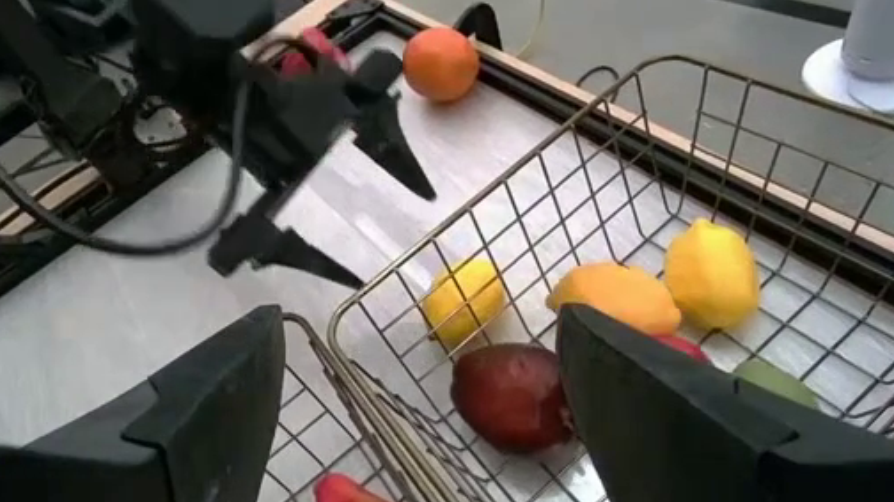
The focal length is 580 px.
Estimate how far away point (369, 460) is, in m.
0.403
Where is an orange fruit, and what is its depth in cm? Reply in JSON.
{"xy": [440, 55], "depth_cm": 57.5}
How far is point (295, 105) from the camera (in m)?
0.335
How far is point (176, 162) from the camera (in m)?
0.712
